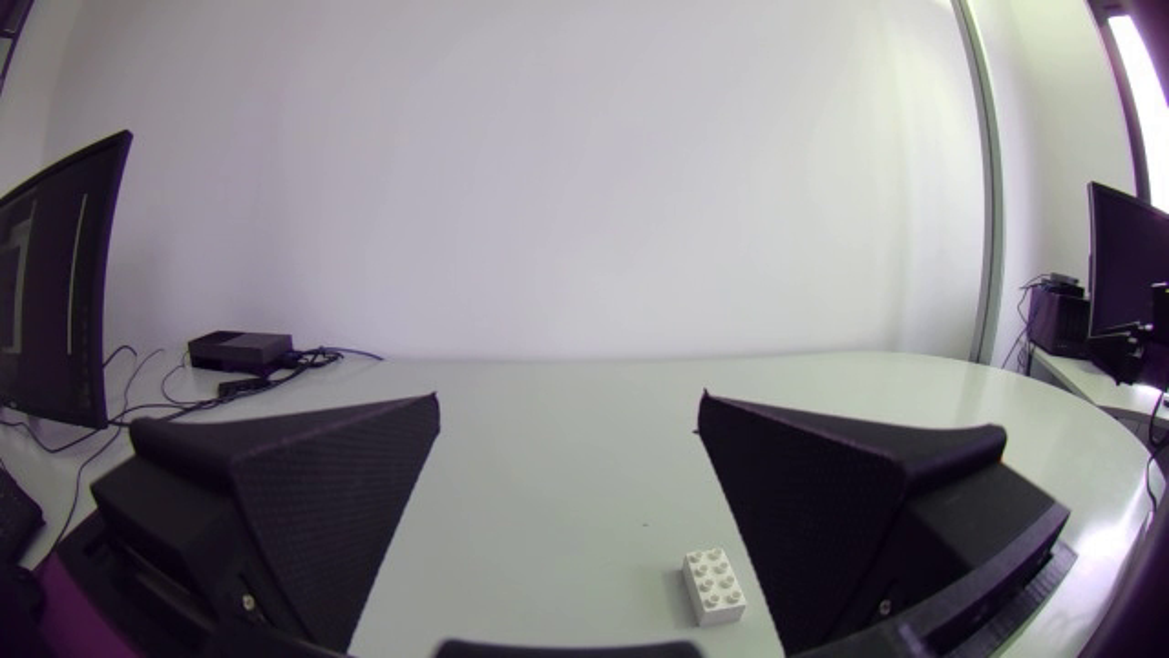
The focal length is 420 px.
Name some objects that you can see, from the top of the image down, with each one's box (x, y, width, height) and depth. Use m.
- black box: [188, 331, 104, 46]; 0.615 m
- white lego brick: [681, 548, 66, 79]; 0.222 m

